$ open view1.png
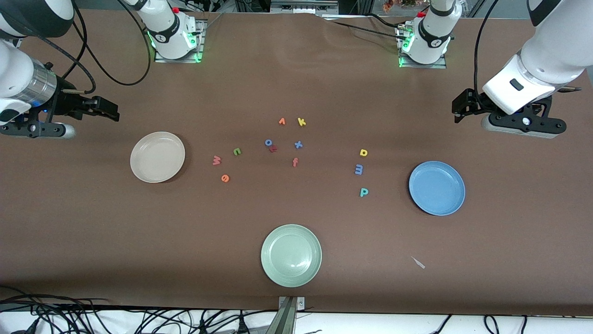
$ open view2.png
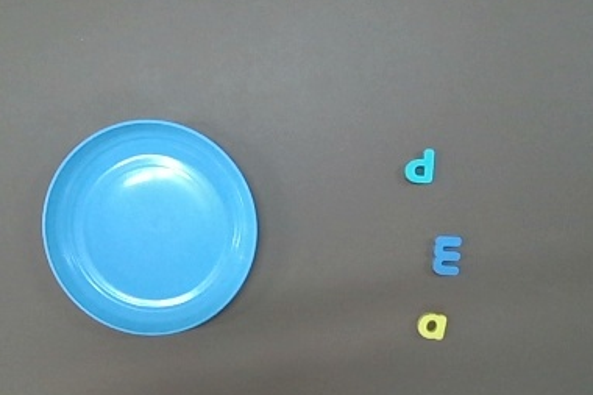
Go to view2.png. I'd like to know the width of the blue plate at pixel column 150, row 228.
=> That'd be about 20 cm.
